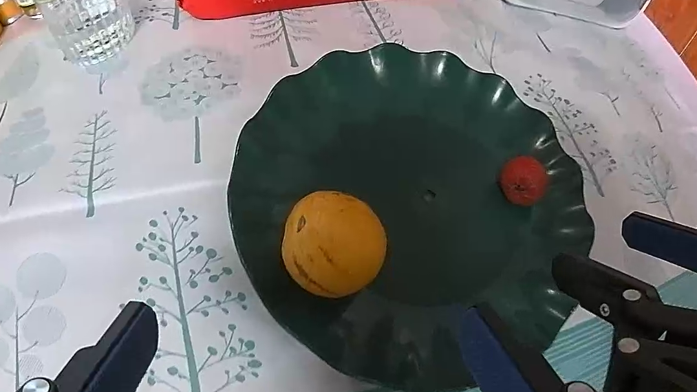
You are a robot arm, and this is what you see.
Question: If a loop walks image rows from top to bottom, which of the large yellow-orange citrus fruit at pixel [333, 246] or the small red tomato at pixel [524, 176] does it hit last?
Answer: The large yellow-orange citrus fruit

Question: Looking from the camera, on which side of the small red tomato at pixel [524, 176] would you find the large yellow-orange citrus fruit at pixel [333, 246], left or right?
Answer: Left

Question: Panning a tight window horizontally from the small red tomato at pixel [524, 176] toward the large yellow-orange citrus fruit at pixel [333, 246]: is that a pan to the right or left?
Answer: Left

